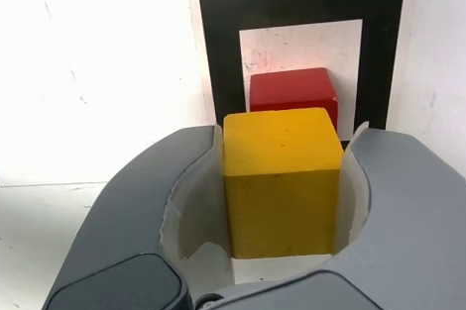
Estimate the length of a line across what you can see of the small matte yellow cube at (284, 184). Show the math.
True span: about 5.3 cm
Endpoints: (279, 111), (289, 254)
Span in pixels = sqrt((289 - 279)^2 + (254 - 111)^2) = 143 px
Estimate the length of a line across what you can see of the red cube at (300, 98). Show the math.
True span: about 4.0 cm
Endpoints: (250, 98), (337, 98)
Span in pixels = 337 - 250 = 87 px
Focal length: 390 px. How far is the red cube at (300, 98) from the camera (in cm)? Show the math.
Depth = focal length * true span / span in pixels = 390 * 4.0 / 87 = 17.9 cm
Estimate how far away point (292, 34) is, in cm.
19.7
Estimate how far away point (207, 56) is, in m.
0.21
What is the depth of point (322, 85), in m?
0.19
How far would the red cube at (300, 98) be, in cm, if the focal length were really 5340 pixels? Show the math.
Depth = focal length * true span / span in pixels = 5340 * 4.0 / 87 = 245.5 cm
